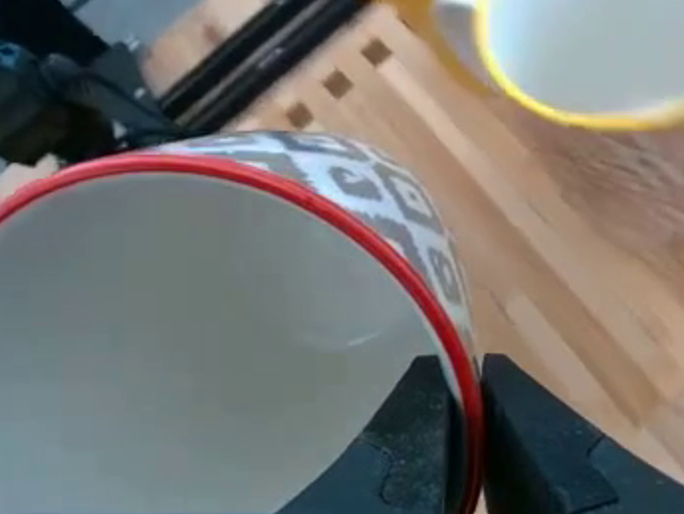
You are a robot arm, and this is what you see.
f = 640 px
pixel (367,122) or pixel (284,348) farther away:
pixel (367,122)
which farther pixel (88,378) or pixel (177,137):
pixel (177,137)
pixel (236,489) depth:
13.3 cm
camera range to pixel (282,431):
14.1 cm
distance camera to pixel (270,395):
14.4 cm
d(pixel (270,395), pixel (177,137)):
52.8 cm
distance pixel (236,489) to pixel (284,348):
3.1 cm
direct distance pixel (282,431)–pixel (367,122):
22.4 cm
